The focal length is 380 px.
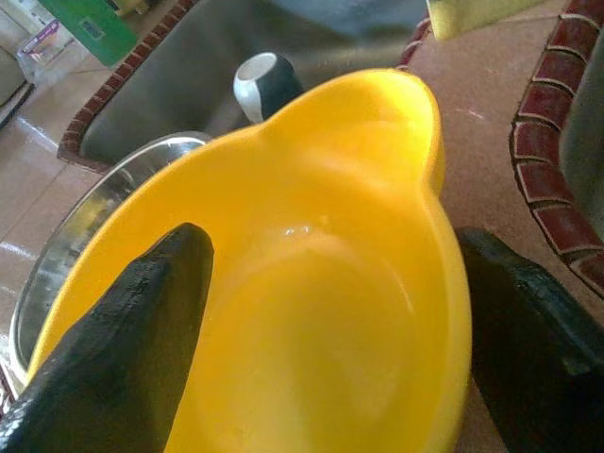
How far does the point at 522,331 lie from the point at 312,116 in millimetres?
85

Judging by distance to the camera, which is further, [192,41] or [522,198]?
[192,41]

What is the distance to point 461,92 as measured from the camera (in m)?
0.184

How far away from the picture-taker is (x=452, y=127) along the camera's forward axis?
0.174m

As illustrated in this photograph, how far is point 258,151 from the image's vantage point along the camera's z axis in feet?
0.441

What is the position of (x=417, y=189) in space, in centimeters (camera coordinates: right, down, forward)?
(2.7, -0.7, 8.8)

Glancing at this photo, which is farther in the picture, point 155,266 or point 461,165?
point 461,165

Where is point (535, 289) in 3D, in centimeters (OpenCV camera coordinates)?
(4.2, 1.3, 6.8)

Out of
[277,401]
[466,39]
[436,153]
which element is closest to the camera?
[436,153]

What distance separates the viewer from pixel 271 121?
12.9 cm

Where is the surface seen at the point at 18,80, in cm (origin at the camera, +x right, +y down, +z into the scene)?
(-56.2, -27.5, 75.4)

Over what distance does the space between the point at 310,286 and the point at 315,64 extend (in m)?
0.454

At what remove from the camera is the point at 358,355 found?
0.118 metres

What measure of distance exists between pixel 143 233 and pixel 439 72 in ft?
0.542

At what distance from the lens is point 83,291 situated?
0.388 ft

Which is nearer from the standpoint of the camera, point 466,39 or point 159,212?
point 159,212

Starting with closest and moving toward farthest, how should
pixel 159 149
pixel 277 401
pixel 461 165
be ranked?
pixel 277 401, pixel 461 165, pixel 159 149

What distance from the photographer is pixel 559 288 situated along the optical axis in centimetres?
6.9

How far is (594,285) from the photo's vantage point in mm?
108

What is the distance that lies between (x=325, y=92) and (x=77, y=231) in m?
0.206

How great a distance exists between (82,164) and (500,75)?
0.365 m

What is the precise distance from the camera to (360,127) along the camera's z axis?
11.9 cm

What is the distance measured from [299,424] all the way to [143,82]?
19.65 inches
